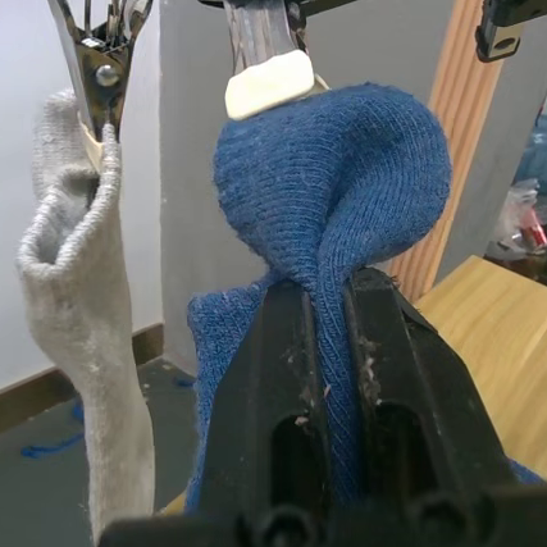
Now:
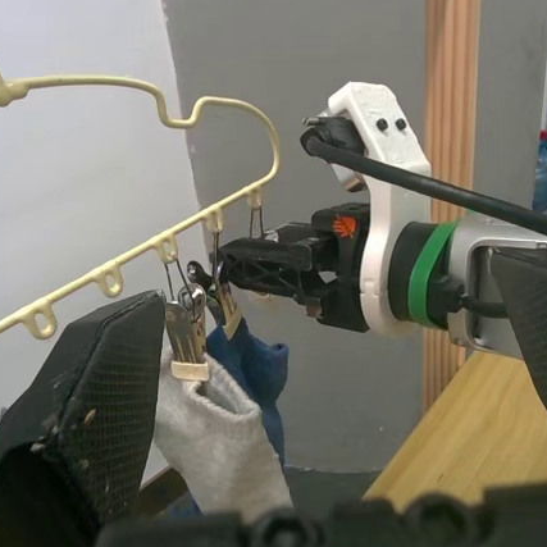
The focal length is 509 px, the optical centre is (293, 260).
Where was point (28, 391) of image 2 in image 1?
on the gripper
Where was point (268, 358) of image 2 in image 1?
moved
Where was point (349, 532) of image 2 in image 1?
on the gripper
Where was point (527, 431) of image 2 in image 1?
[497, 370]
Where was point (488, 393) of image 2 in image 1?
[458, 322]
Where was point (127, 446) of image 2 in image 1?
on the gripper
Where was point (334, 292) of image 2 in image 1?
moved
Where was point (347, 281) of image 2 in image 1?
moved
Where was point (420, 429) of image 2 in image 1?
hidden
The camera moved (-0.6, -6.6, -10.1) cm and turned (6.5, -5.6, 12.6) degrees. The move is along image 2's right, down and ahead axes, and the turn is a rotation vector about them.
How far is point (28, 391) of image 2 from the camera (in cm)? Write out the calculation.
Match in image 1: it moves with the camera, so can't triangulate
Depth by eye ≈ 6.9 cm
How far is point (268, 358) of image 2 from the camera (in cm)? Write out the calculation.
Match in image 1: it moved, so can't triangulate
Depth by eye ≈ 27.9 cm
